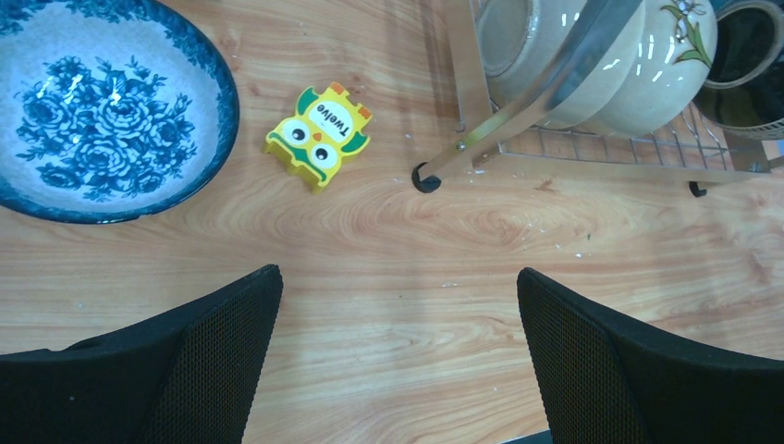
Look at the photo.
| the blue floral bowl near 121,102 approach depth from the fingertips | 11.0 cm. |
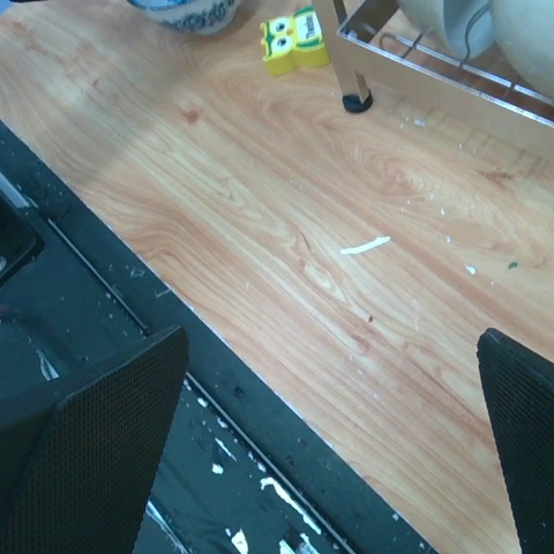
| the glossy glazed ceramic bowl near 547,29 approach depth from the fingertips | 16.2 cm. |
